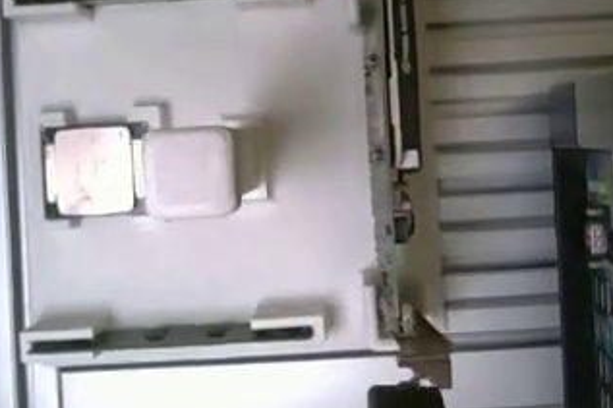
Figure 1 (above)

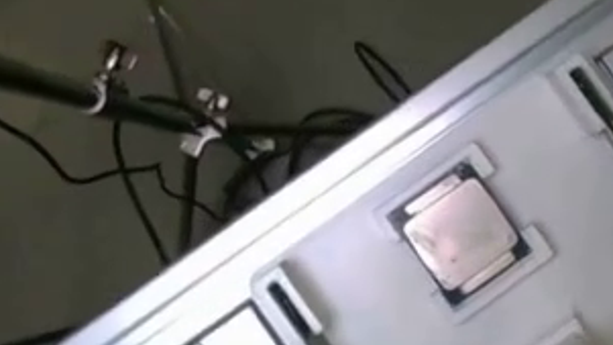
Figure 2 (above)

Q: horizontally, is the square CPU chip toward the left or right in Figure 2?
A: Right
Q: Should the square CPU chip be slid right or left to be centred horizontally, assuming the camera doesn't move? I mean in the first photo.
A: Right
